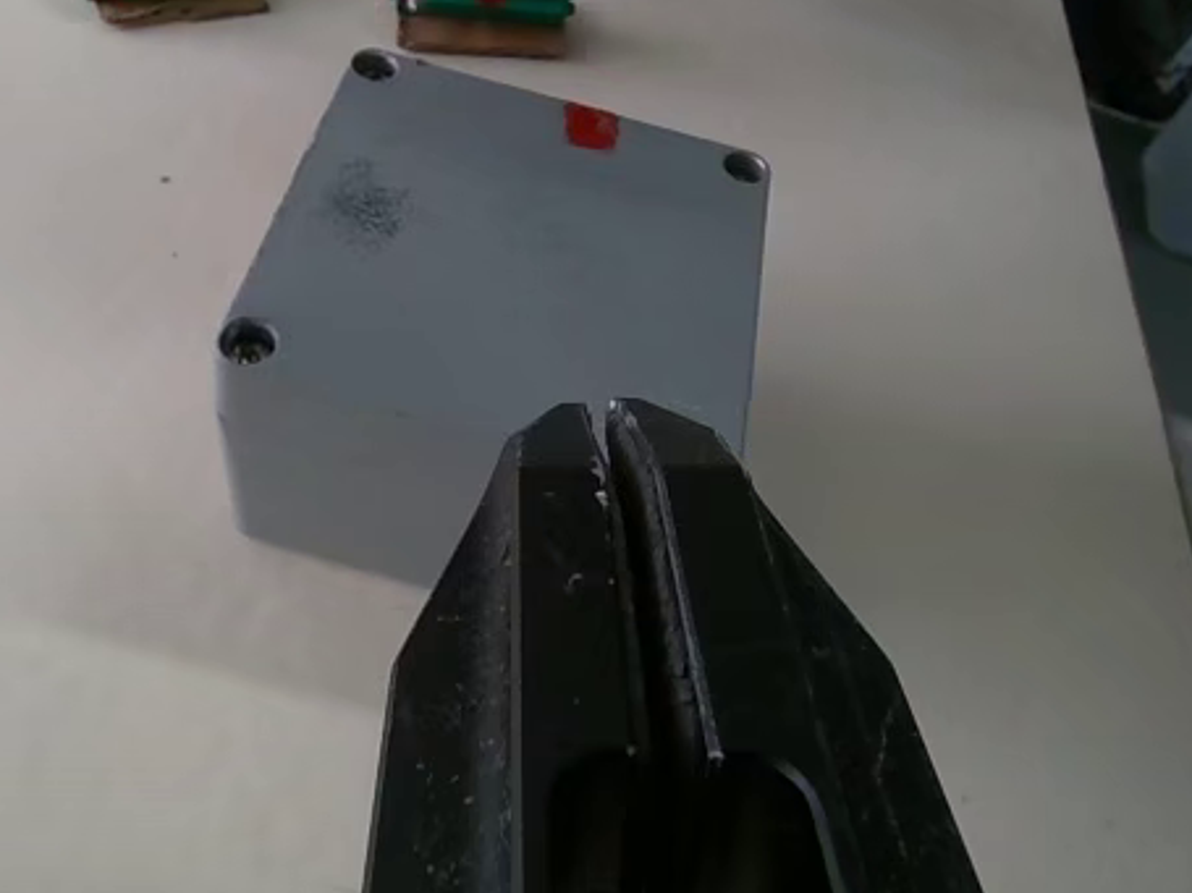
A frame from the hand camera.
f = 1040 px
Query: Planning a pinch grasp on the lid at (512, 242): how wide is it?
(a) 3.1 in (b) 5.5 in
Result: a
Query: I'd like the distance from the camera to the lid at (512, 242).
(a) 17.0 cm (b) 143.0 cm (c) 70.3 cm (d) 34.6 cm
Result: a
